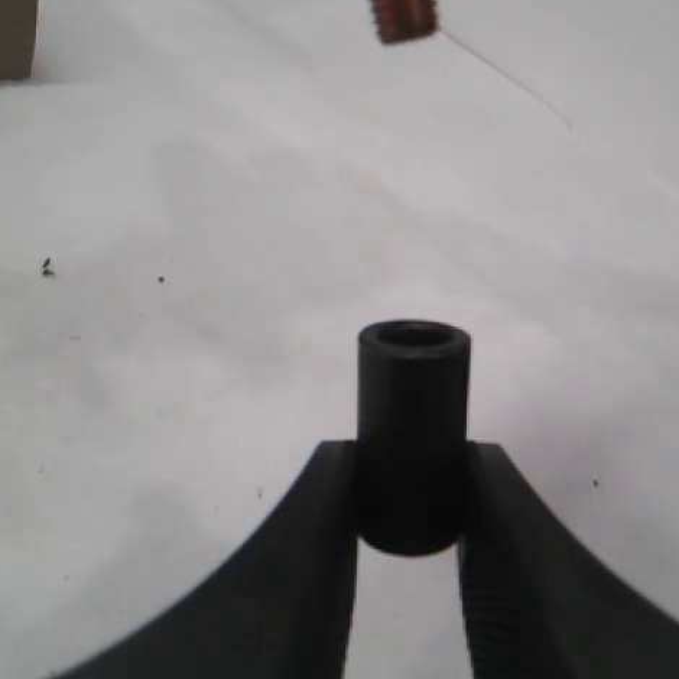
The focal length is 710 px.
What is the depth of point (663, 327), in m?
0.454
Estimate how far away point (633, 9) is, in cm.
64.8
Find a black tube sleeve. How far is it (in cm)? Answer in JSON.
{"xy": [413, 405], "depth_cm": 10.6}
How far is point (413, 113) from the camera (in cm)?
55.4
